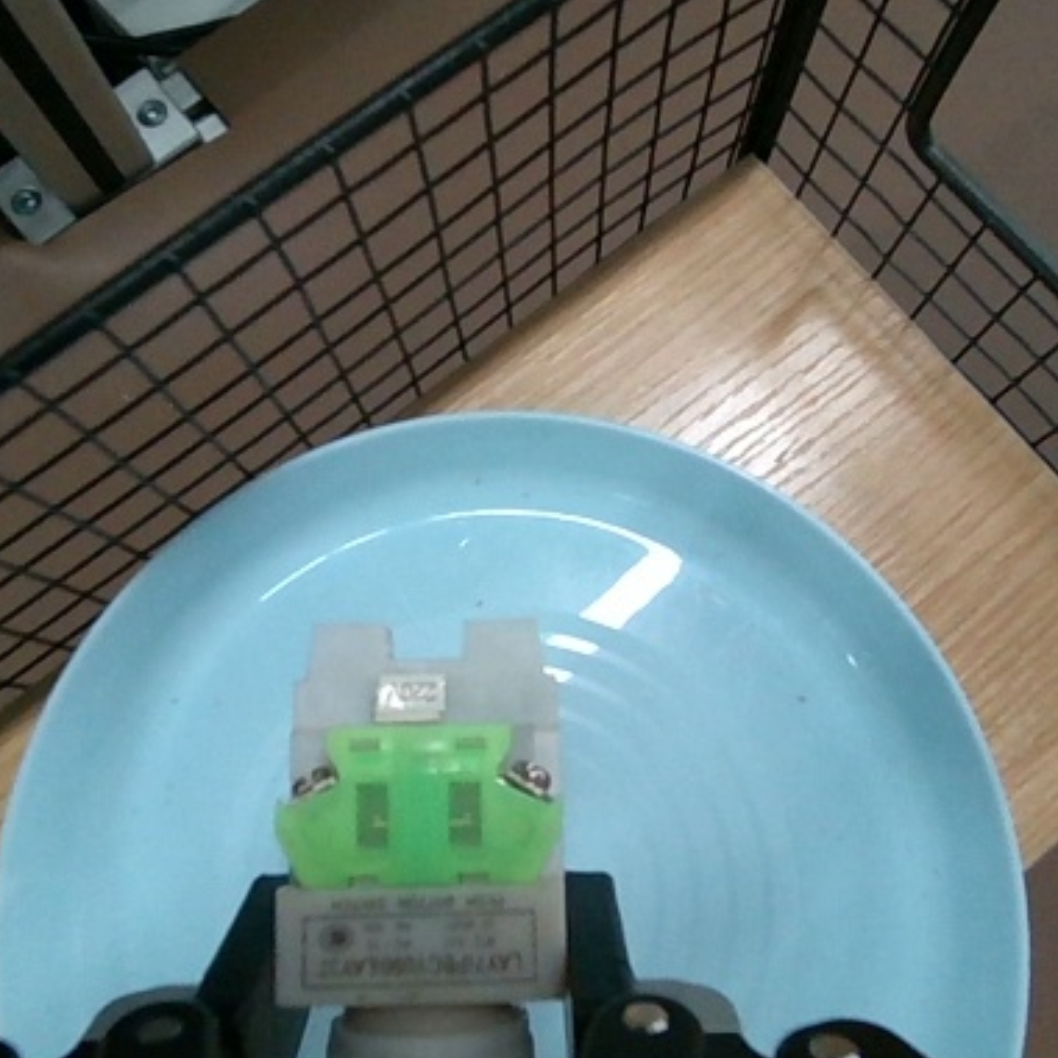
Quick one: is the green-capped switch under 0.04 meters wide? (yes/no) yes
Estimate the actual length of the green-capped switch. Measure in metres. Round it. 0.04
Find the depth of the green-capped switch. Measure in metres. Round it. 0.14
